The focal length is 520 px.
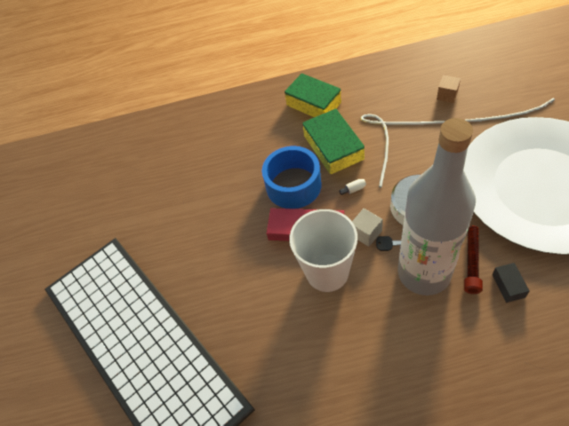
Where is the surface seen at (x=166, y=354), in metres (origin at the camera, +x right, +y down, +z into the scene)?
(-0.162, 0.195, 0.712)

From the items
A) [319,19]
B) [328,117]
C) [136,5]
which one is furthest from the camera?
[136,5]

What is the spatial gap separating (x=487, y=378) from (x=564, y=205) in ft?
0.98

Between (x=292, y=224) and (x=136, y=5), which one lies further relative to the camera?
(x=136, y=5)

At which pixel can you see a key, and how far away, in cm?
[386, 243], 77.7 cm

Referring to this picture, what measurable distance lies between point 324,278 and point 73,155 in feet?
1.82

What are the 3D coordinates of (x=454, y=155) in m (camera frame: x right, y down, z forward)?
(0.168, -0.056, 0.510)

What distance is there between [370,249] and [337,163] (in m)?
0.16

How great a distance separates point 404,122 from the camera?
0.91 m

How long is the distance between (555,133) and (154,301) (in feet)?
2.25

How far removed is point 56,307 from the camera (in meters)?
0.78

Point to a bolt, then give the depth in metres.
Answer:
[473,263], 0.726 metres

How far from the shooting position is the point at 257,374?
0.70m

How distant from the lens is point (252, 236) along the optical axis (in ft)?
2.68

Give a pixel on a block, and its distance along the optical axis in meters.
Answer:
(448, 89), 0.898 meters

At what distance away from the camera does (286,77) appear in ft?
3.31

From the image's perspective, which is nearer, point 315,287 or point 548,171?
point 315,287

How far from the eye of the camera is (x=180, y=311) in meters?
0.76

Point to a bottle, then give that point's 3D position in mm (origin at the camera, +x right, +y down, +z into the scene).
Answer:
(437, 214), at (168, 1, 568)

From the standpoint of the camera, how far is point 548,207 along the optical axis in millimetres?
777

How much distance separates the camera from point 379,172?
33.67 inches
